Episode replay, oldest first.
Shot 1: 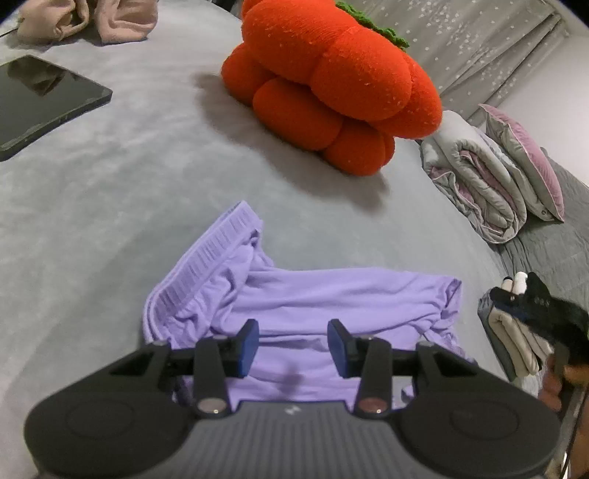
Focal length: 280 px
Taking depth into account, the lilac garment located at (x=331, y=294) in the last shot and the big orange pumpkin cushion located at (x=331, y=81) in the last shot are 24.3 centimetres apart.
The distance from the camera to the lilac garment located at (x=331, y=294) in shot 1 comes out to 25.0 centimetres.
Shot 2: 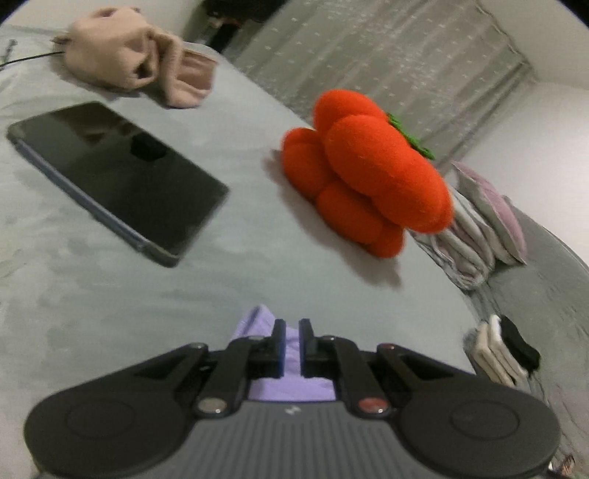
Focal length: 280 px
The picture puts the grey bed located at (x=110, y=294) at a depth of 16.0 centimetres.
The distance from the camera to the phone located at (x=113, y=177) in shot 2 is 21.9 centimetres.
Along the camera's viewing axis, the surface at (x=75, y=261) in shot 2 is 15.1 centimetres out.
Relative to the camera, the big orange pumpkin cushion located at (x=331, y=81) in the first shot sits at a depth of 27.2 centimetres.
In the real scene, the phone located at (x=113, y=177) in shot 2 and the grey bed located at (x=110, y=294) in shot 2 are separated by 12.9 centimetres, point to point.
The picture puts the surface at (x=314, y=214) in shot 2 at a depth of 50.9 centimetres.
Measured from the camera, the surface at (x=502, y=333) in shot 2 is 59.0 centimetres away.
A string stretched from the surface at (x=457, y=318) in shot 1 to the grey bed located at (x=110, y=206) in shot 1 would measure 51.7 centimetres.
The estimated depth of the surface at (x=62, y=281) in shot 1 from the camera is 13.1 centimetres.
